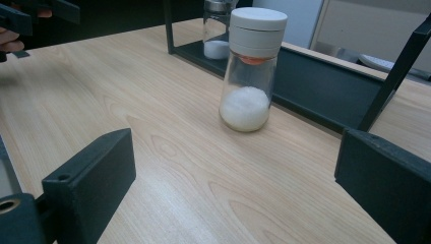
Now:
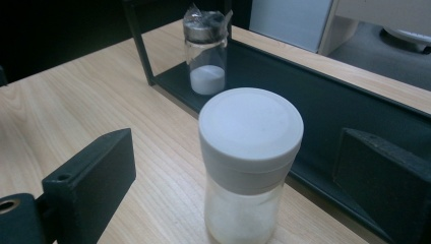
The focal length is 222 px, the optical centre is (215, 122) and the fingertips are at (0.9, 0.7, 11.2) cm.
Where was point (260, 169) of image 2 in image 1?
[266, 27]
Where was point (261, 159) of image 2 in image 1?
[267, 20]
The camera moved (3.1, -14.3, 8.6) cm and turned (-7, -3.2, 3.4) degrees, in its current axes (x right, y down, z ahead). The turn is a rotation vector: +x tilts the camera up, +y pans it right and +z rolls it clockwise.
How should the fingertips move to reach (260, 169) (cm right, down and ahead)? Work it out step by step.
Match in image 1: (266, 27)
Lens distortion: small
With the camera's turn undone = (266, 27) rotated by (7, 3.2, -3.4) degrees = (276, -12)
Shift in y = -12 − 169 = -181 px
Pixels from centre = -12 − 122 = -134 px
Depth = (focal length × move down − pixels from centre × move ahead) / shift = (222 × (-14.3) − (-134) × 8.6) / (-181) = (-3174.6 − (-1152.4)) / (-181) = -2022.2 / (-181) = 11.2 cm
Right of the camera = (x − centre x) × depth / focal length = (260 − 215) × 11.2 / 222 = 2.3 cm
Down from the camera = (y − centre y) × depth / focal length = (169 − 122) × 11.2 / 222 = 2.4 cm
Offset = (right, down, depth) − fingertips = (2.3, 2.4, 11.2) − (0.9, 0.7, 11.2) = (1.4, 1.7, 0.0) cm
Would closing now pinch that exact spot? maybe
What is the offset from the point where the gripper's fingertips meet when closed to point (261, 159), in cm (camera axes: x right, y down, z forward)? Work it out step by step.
Match in image 1: (267, 20)
Lens distortion: small
With the camera's turn undone = (267, 20) rotated by (7, 3.2, -3.4) degrees = (277, -20)
Shift in y = -20 − 159 = -179 px
Pixels from centre = -20 − 122 = -142 px
Depth = (focal length × move down − pixels from centre × move ahead) / shift = (222 × (-14.3) − (-142) × 8.6) / (-179) = (-3174.6 − (-1221.2)) / (-179) = -1953.4 / (-179) = 10.9 cm
Right of the camera = (x − centre x) × depth / focal length = (261 − 215) × 10.9 / 222 = 2.3 cm
Down from the camera = (y − centre y) × depth / focal length = (159 − 122) × 10.9 / 222 = 1.8 cm
Offset = (right, down, depth) − fingertips = (2.3, 1.8, 10.9) − (0.9, 0.7, 11.2) = (1.4, 1.1, -0.3) cm
Would closing now pinch that exact spot? yes
